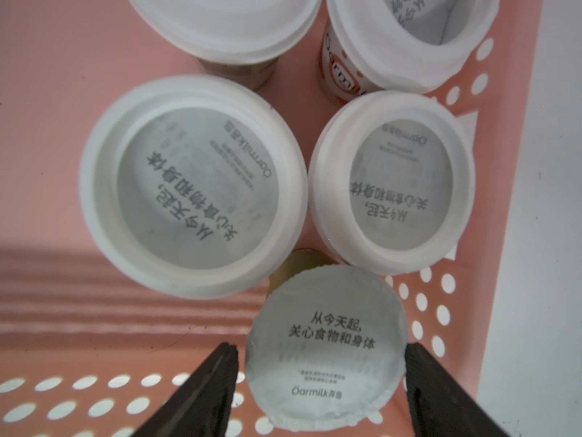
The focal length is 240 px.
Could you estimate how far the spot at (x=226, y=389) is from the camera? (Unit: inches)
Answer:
Approx. 3.6 in.
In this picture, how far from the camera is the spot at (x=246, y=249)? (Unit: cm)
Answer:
Approx. 9.1 cm.
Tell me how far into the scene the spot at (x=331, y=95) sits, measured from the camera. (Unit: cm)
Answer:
Approx. 15.1 cm.
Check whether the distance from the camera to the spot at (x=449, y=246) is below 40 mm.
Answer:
No.
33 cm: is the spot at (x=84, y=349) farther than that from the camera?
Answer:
No.
